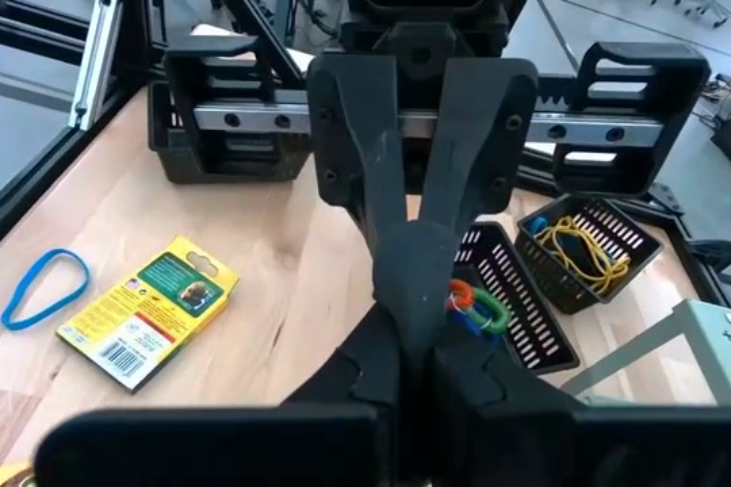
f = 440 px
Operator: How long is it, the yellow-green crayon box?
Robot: 0.11 metres.
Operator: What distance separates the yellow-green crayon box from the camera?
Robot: 0.32 metres.
